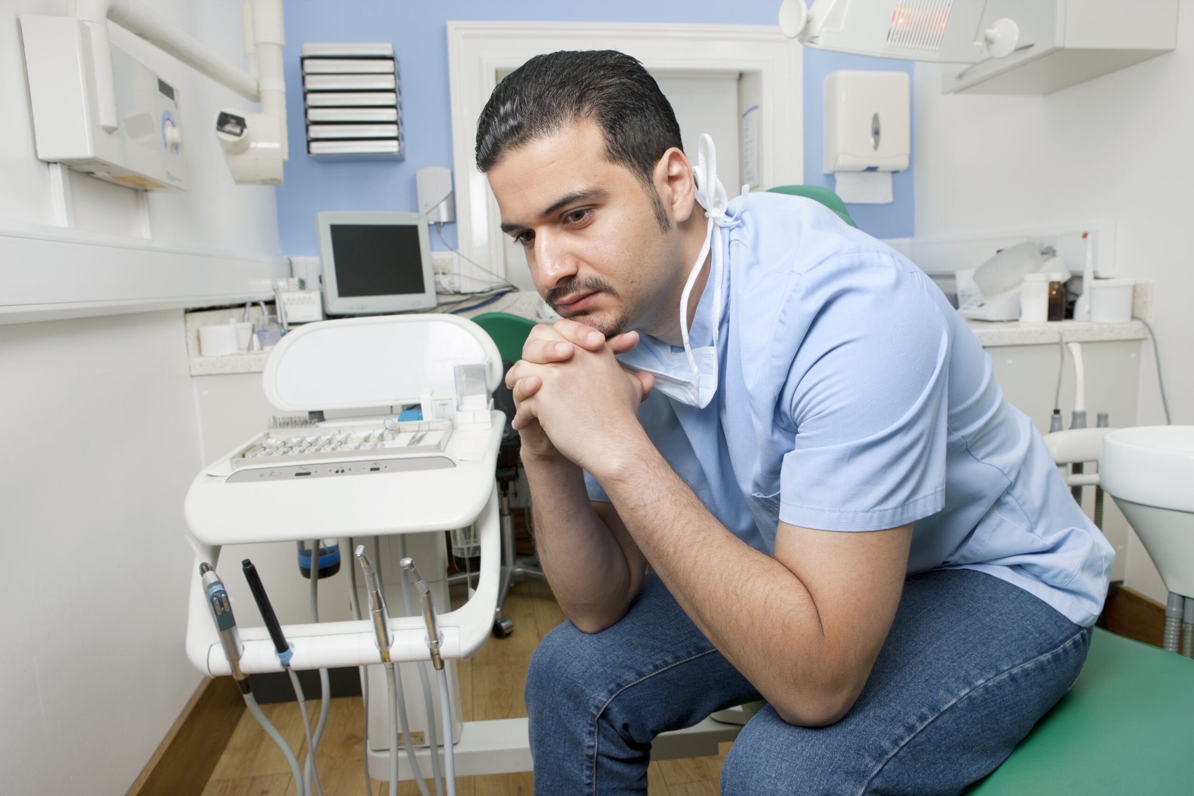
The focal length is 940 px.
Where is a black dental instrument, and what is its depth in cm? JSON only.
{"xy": [267, 612], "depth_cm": 96.1}
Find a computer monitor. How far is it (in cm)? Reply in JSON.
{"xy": [375, 263], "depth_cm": 263.4}
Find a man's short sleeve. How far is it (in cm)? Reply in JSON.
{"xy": [866, 399], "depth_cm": 88.1}
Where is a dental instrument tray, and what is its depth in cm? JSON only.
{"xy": [345, 442], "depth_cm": 122.9}
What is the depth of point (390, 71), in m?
2.812
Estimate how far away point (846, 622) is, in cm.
85.4
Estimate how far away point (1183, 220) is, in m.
1.930
